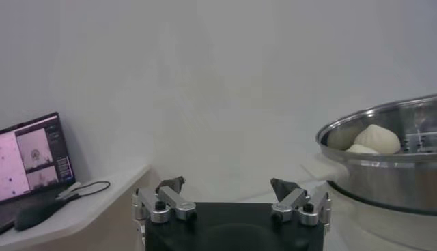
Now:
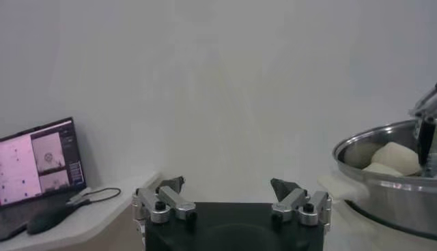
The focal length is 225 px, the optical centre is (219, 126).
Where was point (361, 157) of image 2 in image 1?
[343, 140]
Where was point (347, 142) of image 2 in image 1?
[331, 126]
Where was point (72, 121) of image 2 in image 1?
[57, 117]
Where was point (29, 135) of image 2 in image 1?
[13, 132]
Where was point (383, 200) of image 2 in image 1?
[361, 179]
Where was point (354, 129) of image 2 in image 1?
[339, 114]
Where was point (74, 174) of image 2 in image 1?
[62, 170]
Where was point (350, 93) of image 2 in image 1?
[335, 79]
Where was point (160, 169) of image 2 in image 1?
[150, 162]
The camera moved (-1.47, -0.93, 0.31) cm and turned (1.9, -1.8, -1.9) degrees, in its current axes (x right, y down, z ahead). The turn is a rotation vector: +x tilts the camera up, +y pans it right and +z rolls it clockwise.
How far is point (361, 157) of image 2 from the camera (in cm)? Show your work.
Same point in image 1: (343, 140)
Lens distortion: small
Without the rotation = (343, 140) rotated by (-1.9, 1.8, 1.9) degrees = (352, 152)
Disparity in x = 352 - 361 = -9 px, too small to triangulate
Depth ~ 45.4 cm
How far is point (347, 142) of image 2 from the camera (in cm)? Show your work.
Same point in image 1: (331, 126)
Lens distortion: small
Without the rotation = (331, 126) rotated by (-1.9, 1.8, 1.9) degrees = (340, 137)
Disparity in x = 340 - 347 = -7 px, too small to triangulate
Depth ~ 45.8 cm
